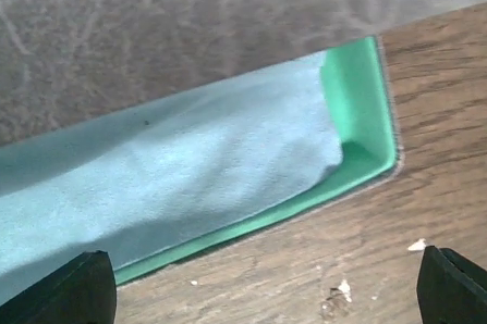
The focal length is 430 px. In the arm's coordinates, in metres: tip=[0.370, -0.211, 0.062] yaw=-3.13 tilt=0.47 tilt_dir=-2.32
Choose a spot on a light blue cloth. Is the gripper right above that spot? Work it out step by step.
Light blue cloth: pixel (135, 182)
Spot straight below the gripper: (220, 214)
Gap right in the image ≈ -0.025 m
Gap up in the image ≈ 0.012 m
Image right, in the arm's axes = (cos(yaw), sin(yaw)) = (cos(-3.13), sin(-3.13)) = (-1.000, -0.012)
Image up, in the arm's axes = (-sin(yaw), cos(yaw)) = (0.012, -1.000)
Move = gap right * image right + gap up * image up = -0.025 * (-1.000, -0.012) + 0.012 * (0.012, -1.000) = (0.025, -0.012) m
New position = tip + move = (0.370, -0.211) + (0.025, -0.012) = (0.395, -0.223) m
Distance to move = sqrt(0.025^2 + (-0.012)^2) = 0.028 m
Lined up (within 0.02 m)? 0.028 >= 0.02, so no
